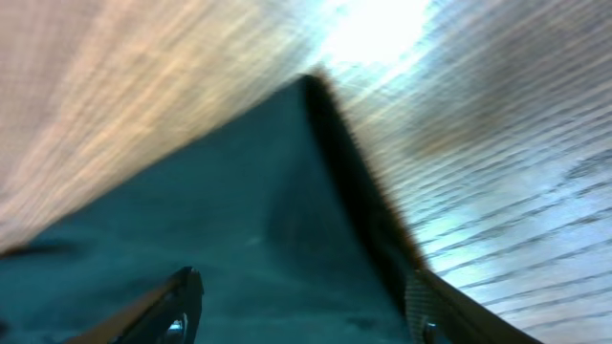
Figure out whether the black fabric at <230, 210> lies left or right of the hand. Left, as far as I can tell.
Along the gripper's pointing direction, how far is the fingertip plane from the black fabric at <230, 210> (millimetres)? 75 mm.
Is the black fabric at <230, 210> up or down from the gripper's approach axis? Move the gripper down.
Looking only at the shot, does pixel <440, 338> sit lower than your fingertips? Yes.
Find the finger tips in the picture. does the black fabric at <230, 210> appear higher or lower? The black fabric at <230, 210> is higher in the picture.
